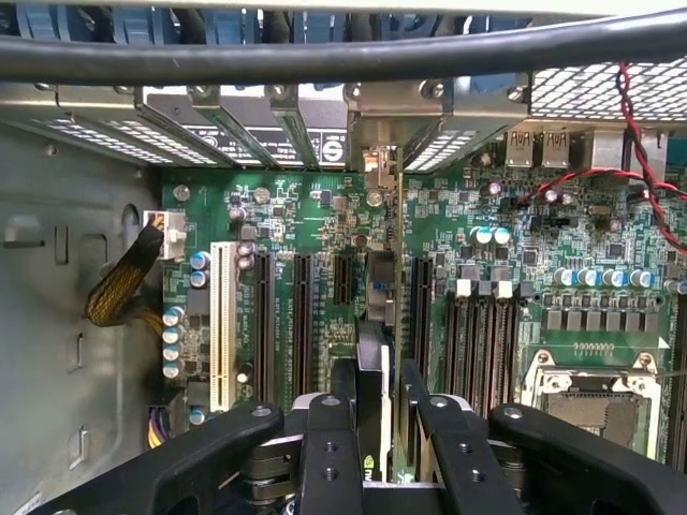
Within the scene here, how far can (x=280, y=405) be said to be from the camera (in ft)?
0.737

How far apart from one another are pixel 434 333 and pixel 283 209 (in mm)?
103

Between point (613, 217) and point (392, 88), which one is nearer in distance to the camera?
point (392, 88)

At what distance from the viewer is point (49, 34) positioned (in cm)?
9.3

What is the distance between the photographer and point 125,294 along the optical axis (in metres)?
0.155

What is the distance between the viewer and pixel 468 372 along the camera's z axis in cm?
22.3

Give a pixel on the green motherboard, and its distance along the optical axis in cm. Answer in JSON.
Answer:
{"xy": [515, 215], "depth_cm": 22.0}

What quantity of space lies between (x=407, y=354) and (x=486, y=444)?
13.8 centimetres

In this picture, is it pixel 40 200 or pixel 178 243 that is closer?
pixel 40 200

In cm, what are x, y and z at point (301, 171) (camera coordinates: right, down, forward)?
(-2.2, -4.7, 21.9)

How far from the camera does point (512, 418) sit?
0.103 metres

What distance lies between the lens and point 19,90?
107mm

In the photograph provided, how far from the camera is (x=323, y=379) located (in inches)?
8.91

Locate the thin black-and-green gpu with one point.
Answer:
(373, 311)

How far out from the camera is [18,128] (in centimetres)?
13.0

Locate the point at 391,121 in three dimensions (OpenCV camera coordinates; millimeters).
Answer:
(14, -40, 119)

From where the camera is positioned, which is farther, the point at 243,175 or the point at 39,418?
the point at 243,175

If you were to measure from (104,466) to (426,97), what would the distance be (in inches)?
7.89
